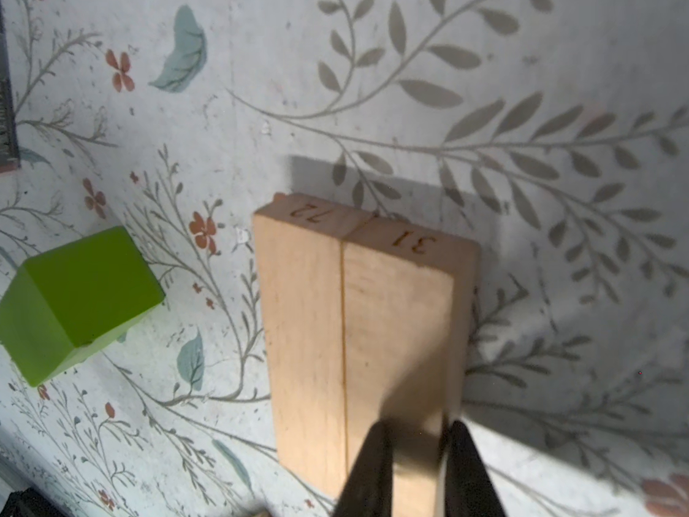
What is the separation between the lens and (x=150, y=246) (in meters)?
0.158

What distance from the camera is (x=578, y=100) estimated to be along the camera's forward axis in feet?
0.199

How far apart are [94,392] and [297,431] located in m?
0.169

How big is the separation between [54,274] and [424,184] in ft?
0.401

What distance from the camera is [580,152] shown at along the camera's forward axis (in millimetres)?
64

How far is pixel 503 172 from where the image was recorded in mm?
73

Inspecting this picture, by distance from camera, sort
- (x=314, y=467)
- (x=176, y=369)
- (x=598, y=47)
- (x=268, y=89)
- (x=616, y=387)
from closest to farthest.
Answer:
(x=598, y=47) → (x=616, y=387) → (x=268, y=89) → (x=314, y=467) → (x=176, y=369)

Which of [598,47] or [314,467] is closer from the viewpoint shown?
[598,47]

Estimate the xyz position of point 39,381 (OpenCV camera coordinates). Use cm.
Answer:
(-10.7, 4.0, 17.8)

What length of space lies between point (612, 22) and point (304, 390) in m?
0.100

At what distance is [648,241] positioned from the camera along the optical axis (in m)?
0.063

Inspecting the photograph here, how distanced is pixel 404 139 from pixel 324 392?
60 mm

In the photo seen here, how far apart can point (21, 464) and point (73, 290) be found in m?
0.335

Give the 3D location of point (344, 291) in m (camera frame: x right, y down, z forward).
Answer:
(0.001, 0.006, 0.090)

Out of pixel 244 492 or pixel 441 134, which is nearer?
pixel 441 134

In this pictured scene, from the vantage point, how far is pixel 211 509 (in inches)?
8.54

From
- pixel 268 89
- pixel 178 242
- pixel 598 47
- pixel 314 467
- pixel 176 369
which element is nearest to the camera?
pixel 598 47

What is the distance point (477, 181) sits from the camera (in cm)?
7.7

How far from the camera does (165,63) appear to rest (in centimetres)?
11.7

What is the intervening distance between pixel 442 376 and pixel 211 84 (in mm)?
87

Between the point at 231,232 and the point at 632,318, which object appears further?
the point at 231,232

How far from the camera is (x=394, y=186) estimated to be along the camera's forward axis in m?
0.089

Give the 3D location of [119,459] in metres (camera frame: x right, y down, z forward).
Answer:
(-0.117, 0.099, 0.263)
